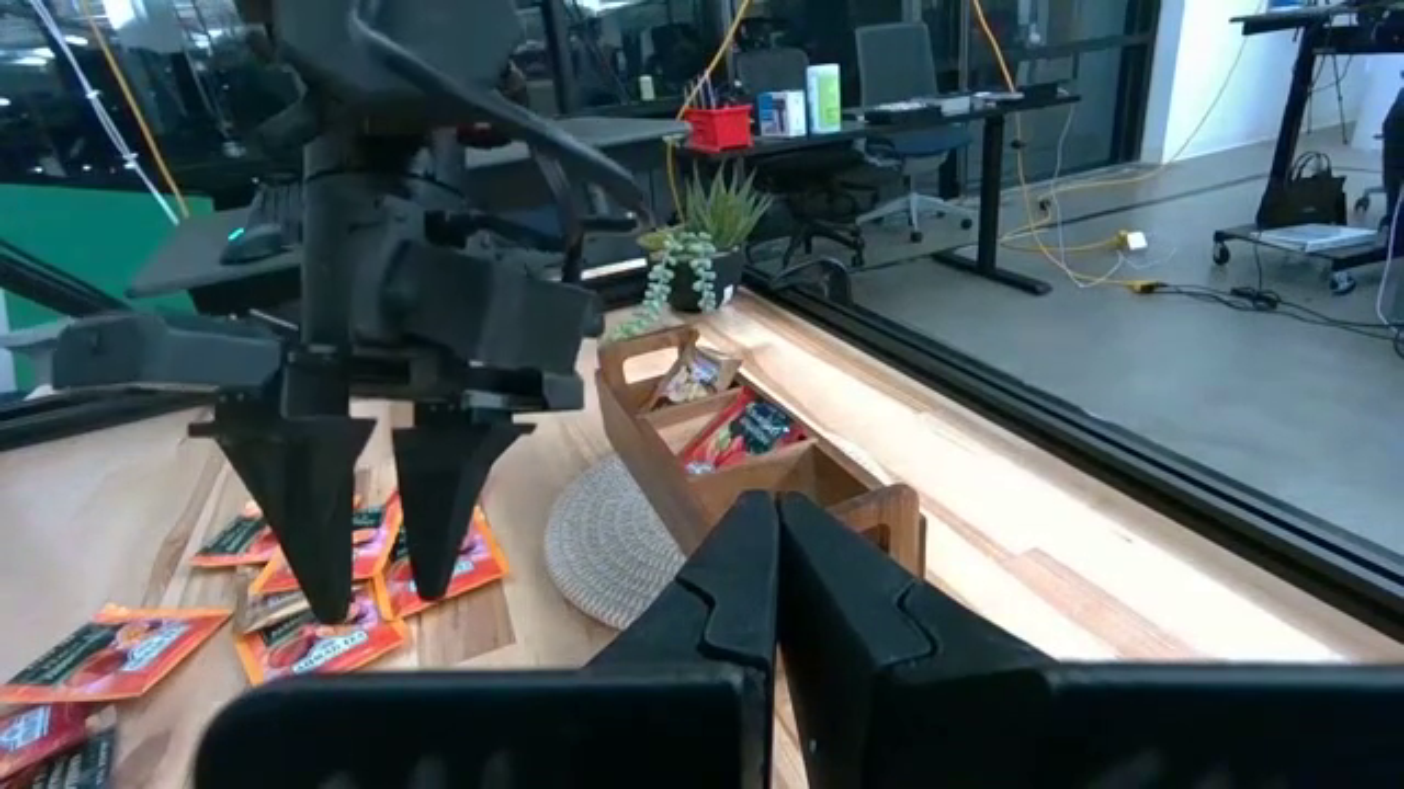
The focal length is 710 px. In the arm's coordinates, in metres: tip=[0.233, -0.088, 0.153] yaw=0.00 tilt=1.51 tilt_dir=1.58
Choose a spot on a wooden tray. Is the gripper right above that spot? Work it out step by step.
Wooden tray: at (746, 448)
Spot straight below the gripper: below the image
Error right in the image ≈ -0.010 m
Error up in the image ≈ 0.244 m
Image right, in the arm's axes = (cos(yaw), sin(yaw)) = (cos(0.00), sin(0.00)) = (1.000, 0.000)
Image up, in the arm's axes = (-sin(yaw), cos(yaw)) = (0.000, 1.000)
Move = error right × image right + error up × image up = -0.010 × (1.000, 0.000) + 0.244 × (0.000, 1.000) = (-0.010, 0.244) m
New position = tip + move = (0.233, -0.088) + (-0.010, 0.244) = (0.223, 0.156) m
Length of the move = √((-0.010)² + 0.244²) = 0.244 m
Lined up (within 0.02 m)? 0.244 ≥ 0.02, so no
